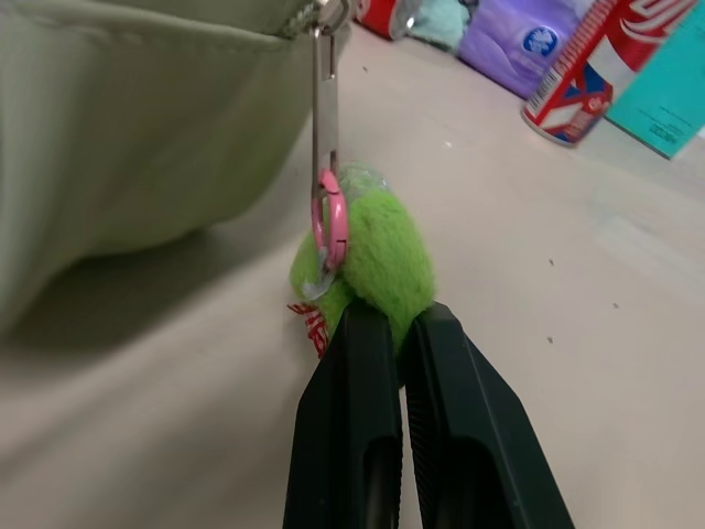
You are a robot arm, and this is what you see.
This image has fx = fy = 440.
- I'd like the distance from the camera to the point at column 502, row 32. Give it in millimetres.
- About 358 mm.
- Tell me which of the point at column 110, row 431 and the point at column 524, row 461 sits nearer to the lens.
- The point at column 524, row 461.
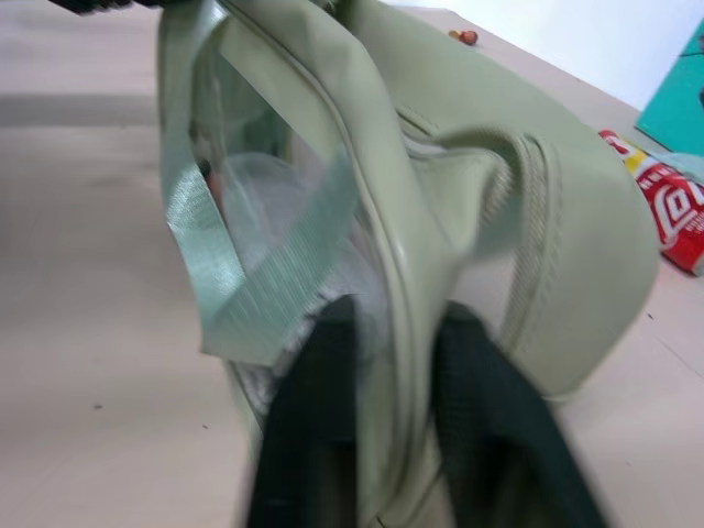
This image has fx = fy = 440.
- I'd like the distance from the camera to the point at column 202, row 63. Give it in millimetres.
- About 178 mm.
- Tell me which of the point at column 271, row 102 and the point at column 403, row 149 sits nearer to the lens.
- The point at column 403, row 149.
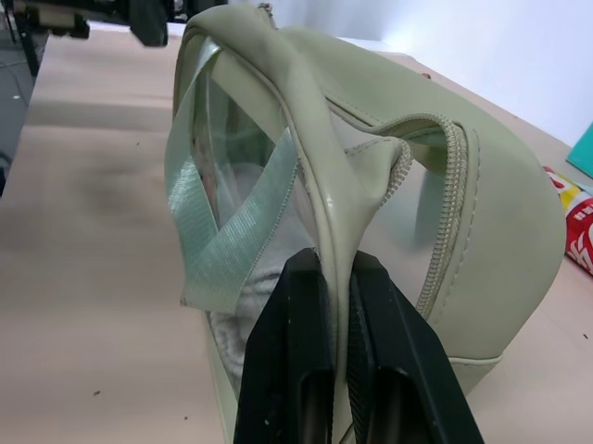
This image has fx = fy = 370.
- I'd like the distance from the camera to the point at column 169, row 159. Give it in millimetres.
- About 201 mm.
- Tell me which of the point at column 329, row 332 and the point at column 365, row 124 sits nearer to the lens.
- The point at column 329, row 332.
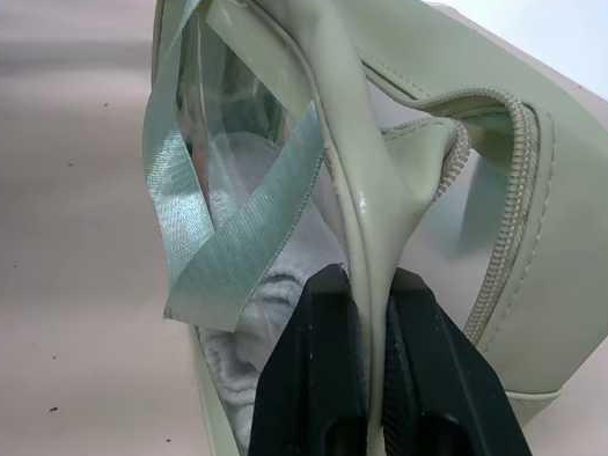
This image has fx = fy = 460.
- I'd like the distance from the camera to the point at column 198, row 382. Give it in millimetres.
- About 203 mm.
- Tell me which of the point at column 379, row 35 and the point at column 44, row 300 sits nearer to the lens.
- The point at column 379, row 35.
